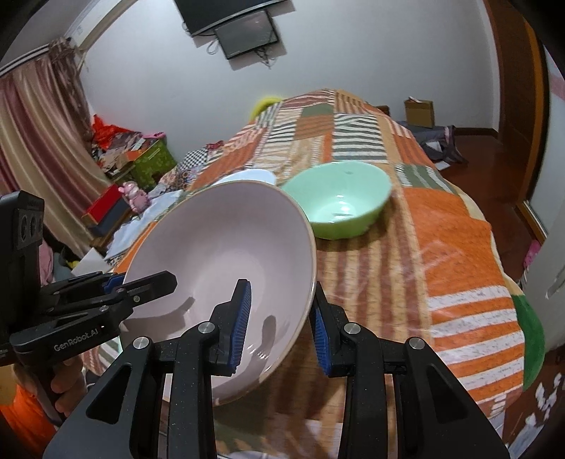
Measured in 3D, the distance from the spot at (220,209) to the patchwork cover at (459,265) is 22.2 cm.
The patchwork cover at (459,265) lies at roughly 14.6 cm from the camera.
When the spot at (217,323) and the spot at (203,129) are compared by camera distance, the farther is the spot at (203,129).
